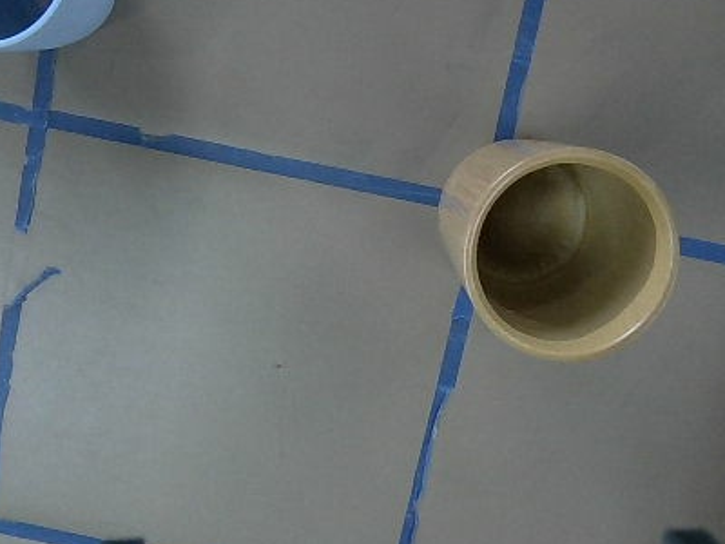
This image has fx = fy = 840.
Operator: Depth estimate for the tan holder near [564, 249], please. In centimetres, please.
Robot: 43.3 centimetres
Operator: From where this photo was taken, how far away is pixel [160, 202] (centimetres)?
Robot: 45.0 centimetres
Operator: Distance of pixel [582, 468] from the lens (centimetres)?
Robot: 47.3 centimetres
